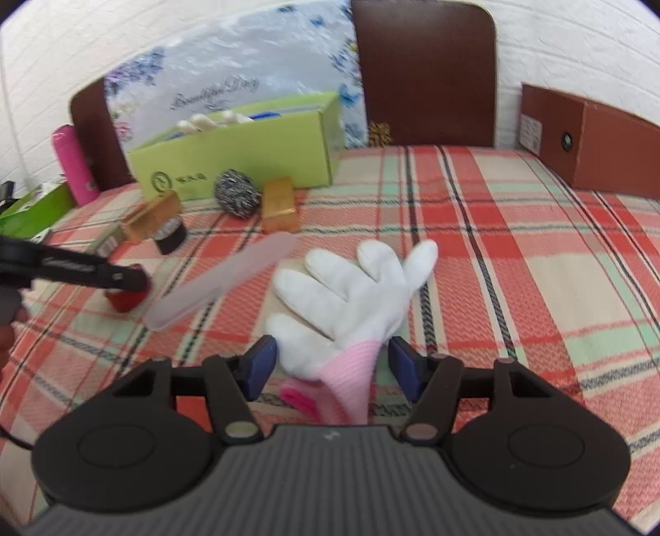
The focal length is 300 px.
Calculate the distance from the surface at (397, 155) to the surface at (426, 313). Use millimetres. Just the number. 272
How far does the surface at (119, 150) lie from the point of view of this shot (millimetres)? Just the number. 498
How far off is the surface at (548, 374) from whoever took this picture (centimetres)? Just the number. 13.6
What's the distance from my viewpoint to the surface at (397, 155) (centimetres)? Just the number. 39.0
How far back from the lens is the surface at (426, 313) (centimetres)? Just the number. 18.9
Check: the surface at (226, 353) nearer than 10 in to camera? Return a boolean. True
